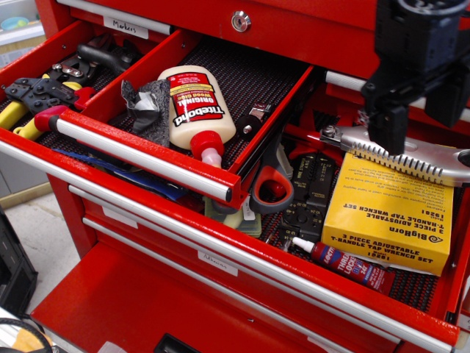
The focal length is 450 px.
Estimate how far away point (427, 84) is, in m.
0.30
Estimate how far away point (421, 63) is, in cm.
27.4
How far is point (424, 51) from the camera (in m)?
0.27
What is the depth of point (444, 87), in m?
0.32
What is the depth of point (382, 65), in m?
0.29
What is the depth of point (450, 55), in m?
0.28
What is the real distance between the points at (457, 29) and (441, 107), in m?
0.08
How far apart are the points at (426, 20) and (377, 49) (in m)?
0.05
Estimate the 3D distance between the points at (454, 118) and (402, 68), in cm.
7.4
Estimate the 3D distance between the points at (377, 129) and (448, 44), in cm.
7.4
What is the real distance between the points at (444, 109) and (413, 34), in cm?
8.7
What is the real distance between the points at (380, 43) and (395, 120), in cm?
5.5
